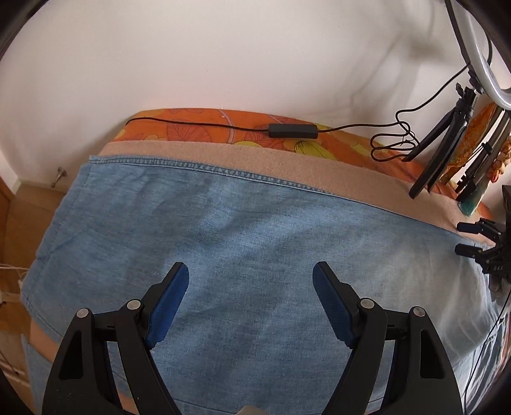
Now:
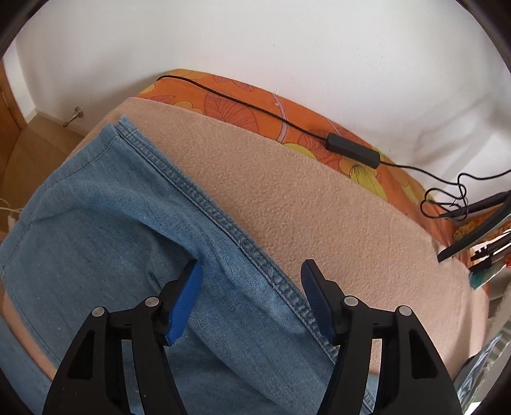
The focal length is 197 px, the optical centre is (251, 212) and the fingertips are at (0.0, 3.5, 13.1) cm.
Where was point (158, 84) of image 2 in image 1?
[128, 128]
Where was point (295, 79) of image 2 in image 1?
[231, 91]
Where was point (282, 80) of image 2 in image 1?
[221, 96]
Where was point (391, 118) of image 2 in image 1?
[319, 93]
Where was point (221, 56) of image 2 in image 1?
[170, 92]
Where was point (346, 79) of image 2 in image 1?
[270, 77]
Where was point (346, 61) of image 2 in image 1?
[264, 63]
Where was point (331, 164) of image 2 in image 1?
[275, 146]
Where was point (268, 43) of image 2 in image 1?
[201, 71]
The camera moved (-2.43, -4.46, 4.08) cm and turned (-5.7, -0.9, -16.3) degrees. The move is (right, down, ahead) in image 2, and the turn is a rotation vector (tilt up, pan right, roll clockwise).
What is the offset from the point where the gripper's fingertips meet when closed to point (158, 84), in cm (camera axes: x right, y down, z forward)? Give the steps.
In image 1: (128, 128)
Lens distortion: too large to triangulate
Depth by eye ≈ 20.2 cm
Right of the camera ≈ -12.5 cm
Down from the camera ≈ -17.2 cm
Offset = (right, down, depth) − fingertips = (-12.5, -17.2, 20.2) − (0.0, 3.5, 13.1) = (-12.5, -20.7, 7.1) cm
Between the fingers? no
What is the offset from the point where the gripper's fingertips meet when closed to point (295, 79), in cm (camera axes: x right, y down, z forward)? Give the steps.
In image 1: (231, 91)
Lens distortion: too large to triangulate
Depth by eye ≈ 20.3 cm
Right of the camera ≈ 5.6 cm
Down from the camera ≈ -16.8 cm
Offset = (right, down, depth) − fingertips = (5.6, -16.8, 20.3) − (0.0, 3.5, 13.1) = (5.6, -20.3, 7.2) cm
Between the fingers? no
